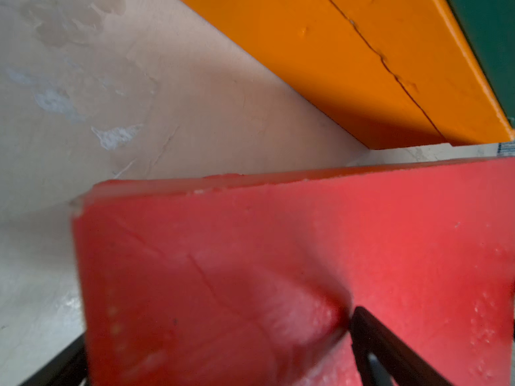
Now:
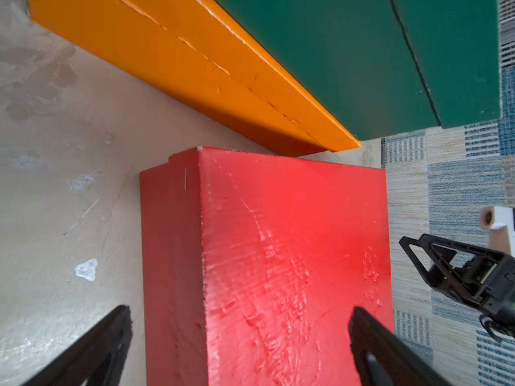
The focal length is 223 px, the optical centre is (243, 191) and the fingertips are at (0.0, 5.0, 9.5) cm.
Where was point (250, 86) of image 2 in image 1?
[357, 21]
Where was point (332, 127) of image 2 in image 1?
[477, 99]
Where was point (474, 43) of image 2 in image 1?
out of view
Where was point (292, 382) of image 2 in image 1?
out of view
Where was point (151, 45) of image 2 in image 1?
out of view
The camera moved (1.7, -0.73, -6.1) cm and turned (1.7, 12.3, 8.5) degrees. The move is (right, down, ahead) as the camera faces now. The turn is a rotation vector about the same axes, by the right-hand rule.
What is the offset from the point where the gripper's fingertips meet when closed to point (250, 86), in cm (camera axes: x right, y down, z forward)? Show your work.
In image 1: (357, 21)
Lens distortion: small
Corrected for the turn = (357, 21) rotated by (-1.7, -12.3, -8.5) degrees = (278, 32)
Shift in y = 32 - 86 = -54 px
Pixels from centre = 32 - 191 = -159 px
Depth = (focal length · move down - pixels from centre · move ahead) / shift = (223 · (-0.73) - (-159) · (-6.1)) / (-54) = (-162.79 - 969.9) / (-54) = -1132.69 / (-54) = 21.0 cm
Right of the camera ≈ 0.7 cm
Down from the camera ≈ -9.2 cm
Offset = (right, down, depth) - fingertips = (0.7, -9.2, 21.0) - (0.0, 5.0, 9.5) = (0.7, -14.2, 11.5) cm
Between the fingers? no
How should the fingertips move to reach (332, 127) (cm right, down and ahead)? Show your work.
In image 1: (477, 99)
Lens distortion: small
Corrected for the turn = (477, 99) rotated by (-1.7, -12.3, -8.5) degrees = (380, 96)
Shift in x = 380 - 332 = 48 px
Pixels from centre = 380 - 243 = 137 px
Depth = (focal length · move right - pixels from centre · move ahead) / shift = (223 · 1.7 - 137 · (-6.1)) / 48 = (379.1 - (-835.7)) / 48 = 1214.8 / 48 = 25.3 cm
Right of the camera ≈ 10.3 cm
Down from the camera ≈ -6.9 cm
Offset = (right, down, depth) - fingertips = (10.3, -6.9, 25.3) - (0.0, 5.0, 9.5) = (10.3, -11.9, 15.8) cm
Between the fingers? no
